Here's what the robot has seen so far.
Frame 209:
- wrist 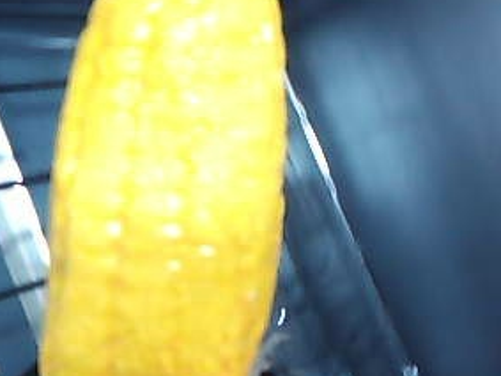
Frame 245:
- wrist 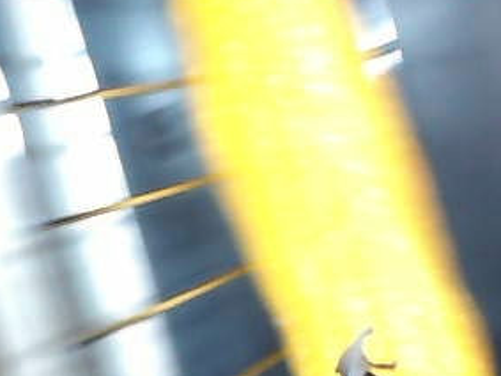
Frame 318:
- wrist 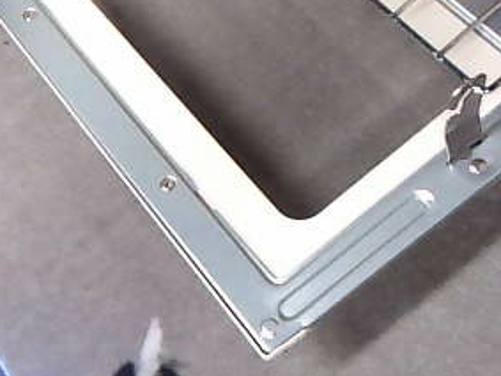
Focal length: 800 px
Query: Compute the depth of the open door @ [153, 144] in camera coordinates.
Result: 13.6 in.
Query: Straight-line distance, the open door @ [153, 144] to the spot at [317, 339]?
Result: 4.3 in.
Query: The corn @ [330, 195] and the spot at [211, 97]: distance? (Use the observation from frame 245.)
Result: 1.6 in.
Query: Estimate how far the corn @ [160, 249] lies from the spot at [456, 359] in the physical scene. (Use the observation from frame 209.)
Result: 12.5 in.
